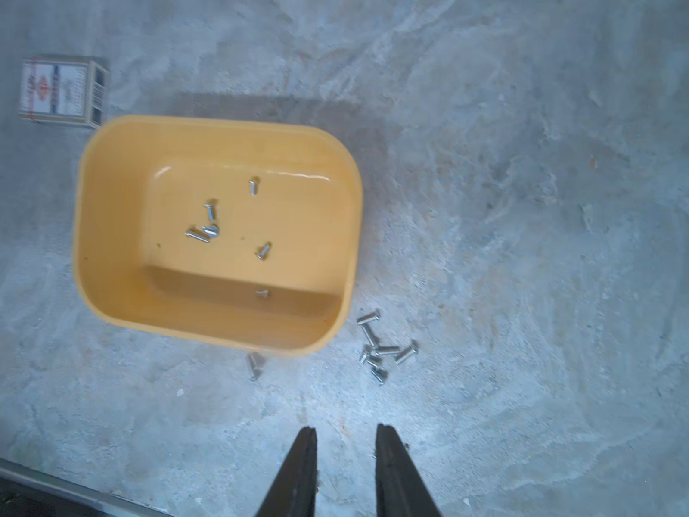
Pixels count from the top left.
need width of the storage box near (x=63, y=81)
About 0.089 m across.
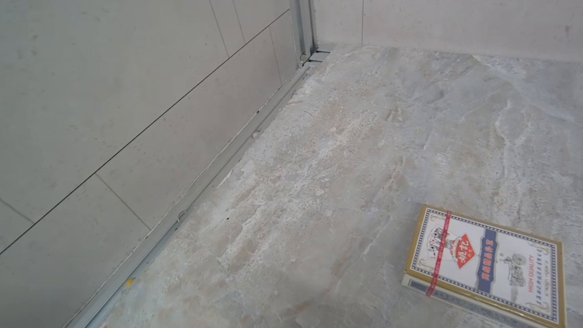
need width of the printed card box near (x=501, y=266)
About 0.058 m across.
